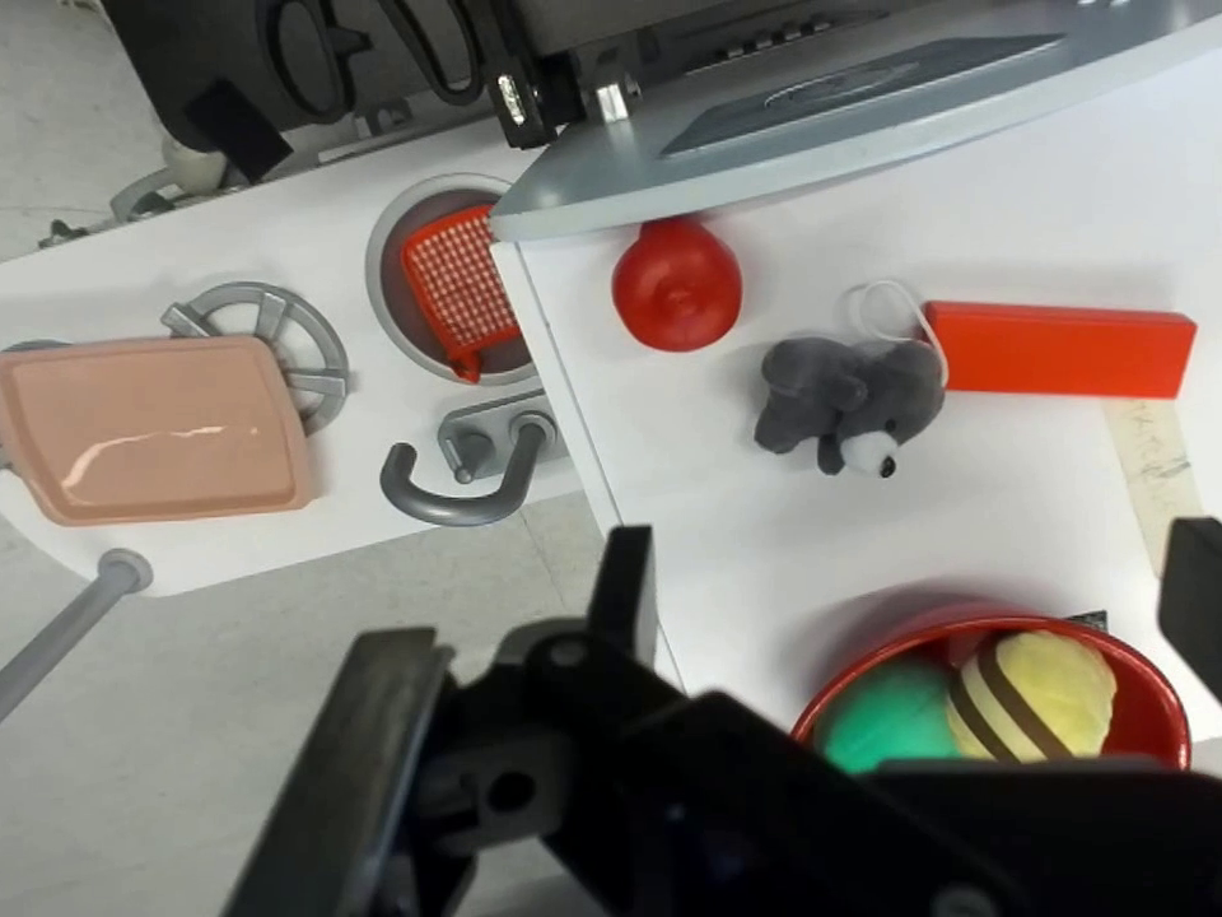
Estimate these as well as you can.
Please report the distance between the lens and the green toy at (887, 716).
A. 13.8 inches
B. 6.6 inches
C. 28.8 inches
A
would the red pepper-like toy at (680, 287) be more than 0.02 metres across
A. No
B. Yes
B
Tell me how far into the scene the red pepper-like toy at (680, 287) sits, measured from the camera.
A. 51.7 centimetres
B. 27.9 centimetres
B
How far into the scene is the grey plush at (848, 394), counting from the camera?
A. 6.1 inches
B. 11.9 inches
B
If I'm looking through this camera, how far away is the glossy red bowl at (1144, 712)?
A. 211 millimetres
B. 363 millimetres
B
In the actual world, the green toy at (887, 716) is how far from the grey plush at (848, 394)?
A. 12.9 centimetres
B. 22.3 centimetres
A
